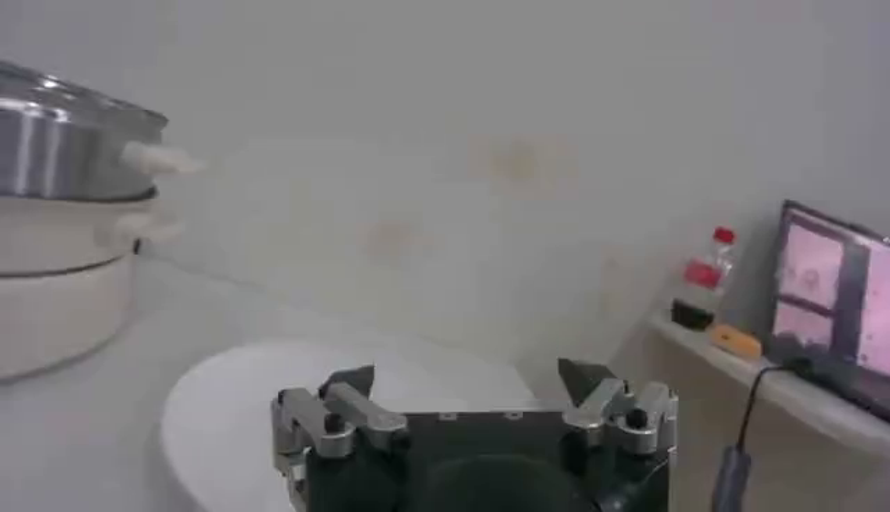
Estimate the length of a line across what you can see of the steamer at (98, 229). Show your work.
Actual size ≈ 22.2 cm
Edge pixels: (98, 92), (98, 348)
Size in the image = 348 - 92 = 256 px
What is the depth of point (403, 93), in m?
0.663
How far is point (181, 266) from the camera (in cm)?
68.3
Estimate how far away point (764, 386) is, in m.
0.501
